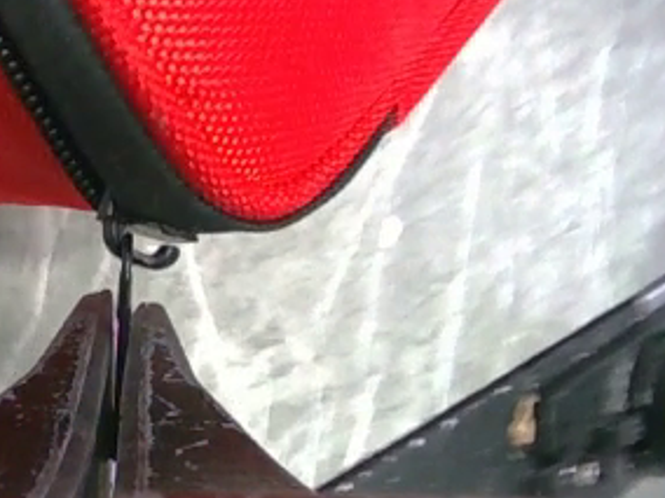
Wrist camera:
Looking at the spot at [275, 330] and the spot at [90, 398], the camera sits closer to the spot at [90, 398].
The estimated depth of the spot at [539, 277] from the camera is 0.401 m.
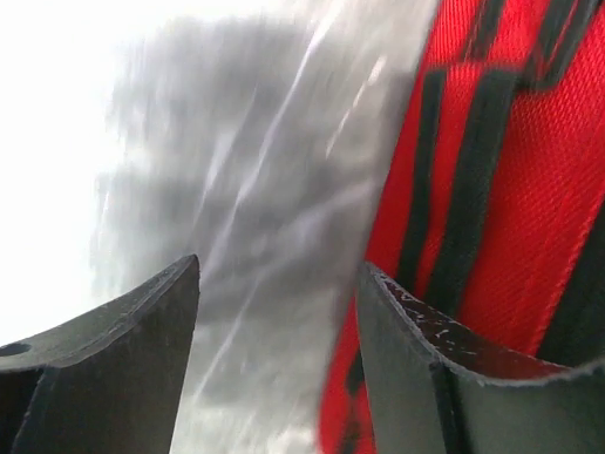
Looking at the spot at [551, 160] and the spot at [430, 388], the camera sits closer to the spot at [430, 388].
The estimated depth of the spot at [466, 283] from the camera is 0.133 m.
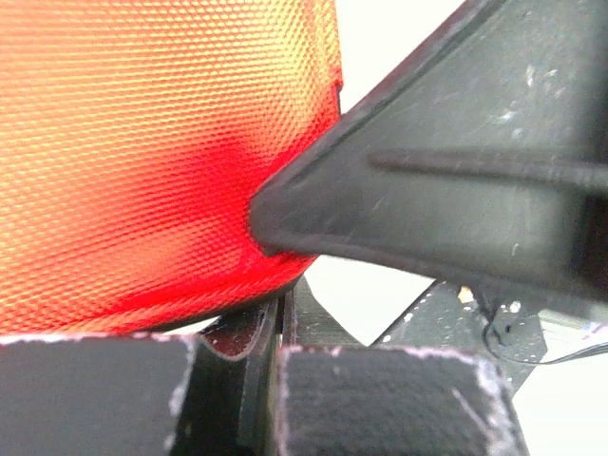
Looking at the spot at [349, 321] and the spot at [418, 102], the camera sits closer to the spot at [418, 102].
The estimated depth of the spot at [444, 85] from the camera is 0.074 m.
